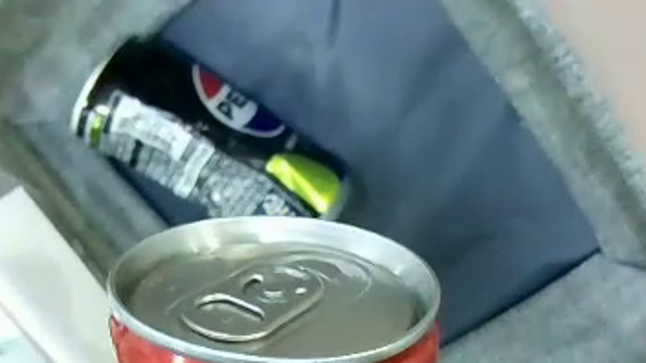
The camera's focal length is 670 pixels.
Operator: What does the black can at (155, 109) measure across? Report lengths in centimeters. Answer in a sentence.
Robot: A grasp on the black can at (155, 109) requires a jaw opening of about 4.9 cm.
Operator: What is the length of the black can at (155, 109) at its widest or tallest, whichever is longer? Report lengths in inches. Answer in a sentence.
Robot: In real life, the black can at (155, 109) is about 4.4 in long.
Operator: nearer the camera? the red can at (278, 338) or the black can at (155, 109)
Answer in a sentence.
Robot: Depth-wise, of the red can at (278, 338) and the black can at (155, 109), the nearer is the red can.
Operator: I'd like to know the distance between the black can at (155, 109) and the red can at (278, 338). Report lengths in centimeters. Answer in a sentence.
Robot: The straight-line distance between the black can at (155, 109) and the red can at (278, 338) is 16.5 cm.
